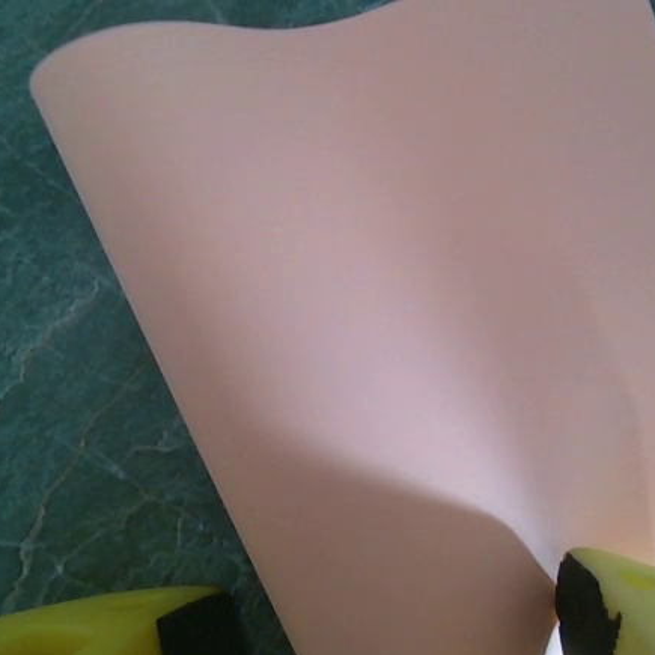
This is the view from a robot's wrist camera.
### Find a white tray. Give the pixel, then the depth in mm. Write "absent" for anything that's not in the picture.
absent

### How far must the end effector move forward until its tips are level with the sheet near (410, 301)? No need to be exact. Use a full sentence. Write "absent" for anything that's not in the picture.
Moving straight along its axis, the tool tip reaches the level of the sheet near (410, 301) after 14 mm.

